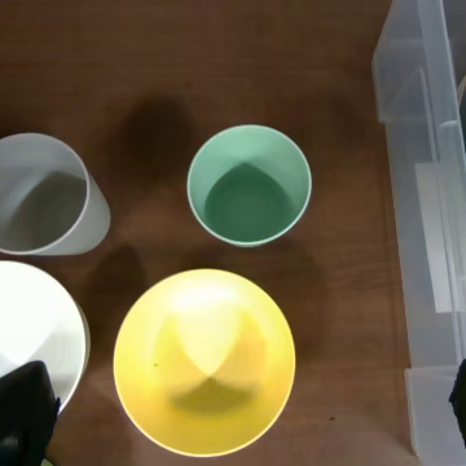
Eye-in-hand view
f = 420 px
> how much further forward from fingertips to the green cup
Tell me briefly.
25.2 cm in the pointing direction.
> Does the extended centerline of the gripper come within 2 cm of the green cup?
no
